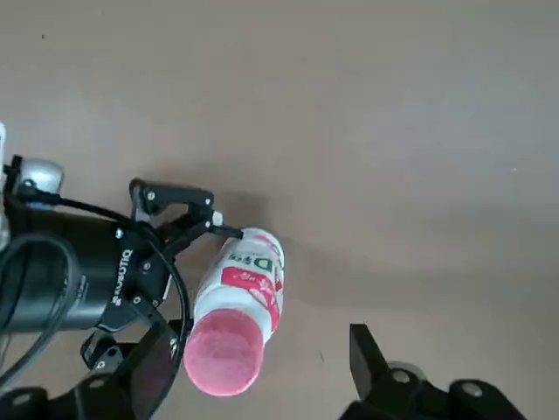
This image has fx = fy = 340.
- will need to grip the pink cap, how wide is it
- Approximately 1.6 in.
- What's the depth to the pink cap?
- Approximately 6.8 in.
